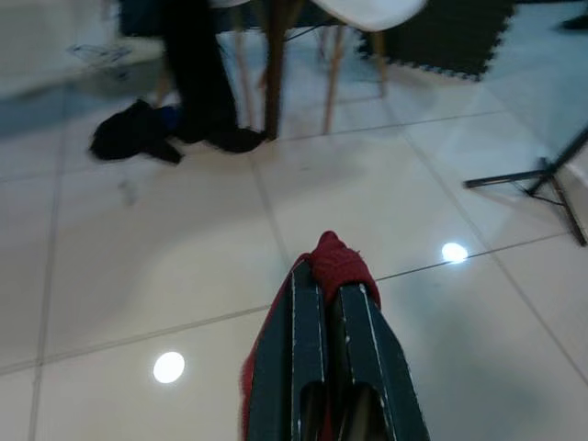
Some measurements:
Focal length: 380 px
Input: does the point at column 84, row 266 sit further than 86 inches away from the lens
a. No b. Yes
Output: a.
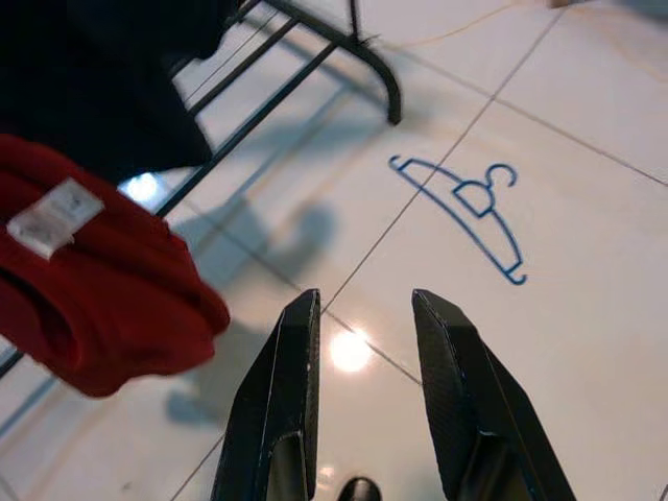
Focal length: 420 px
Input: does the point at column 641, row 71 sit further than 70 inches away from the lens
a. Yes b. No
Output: b.
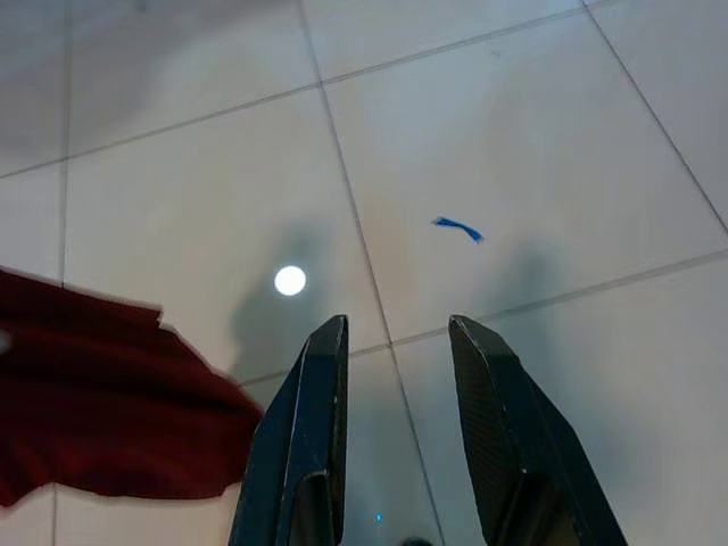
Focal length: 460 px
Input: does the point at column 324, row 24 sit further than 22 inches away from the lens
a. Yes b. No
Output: a.
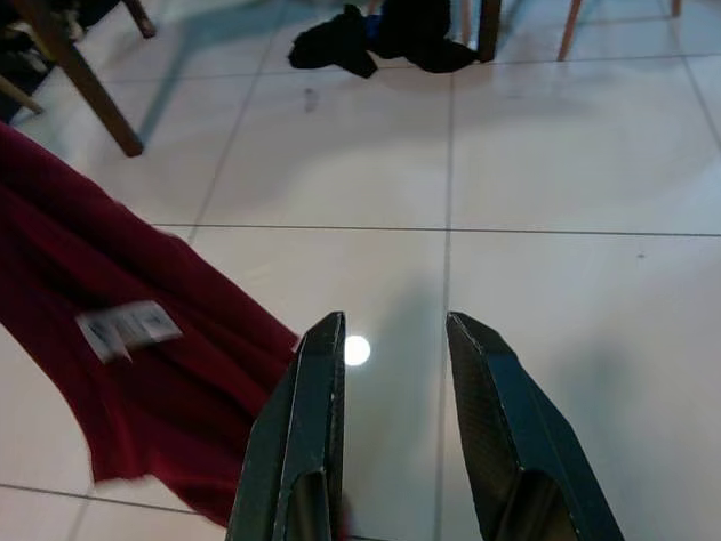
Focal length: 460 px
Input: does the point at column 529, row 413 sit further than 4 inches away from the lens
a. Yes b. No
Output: b.
